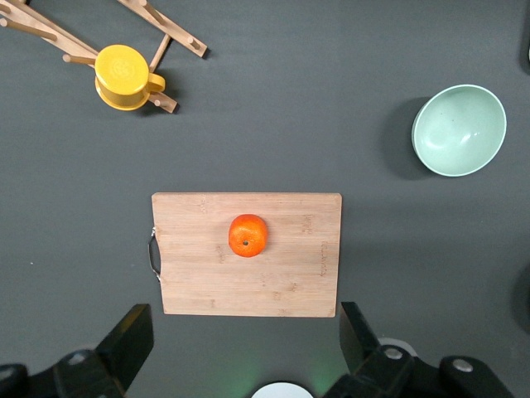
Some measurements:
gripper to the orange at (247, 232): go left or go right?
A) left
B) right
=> A)
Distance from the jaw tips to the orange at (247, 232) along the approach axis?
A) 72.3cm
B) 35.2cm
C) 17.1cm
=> B)
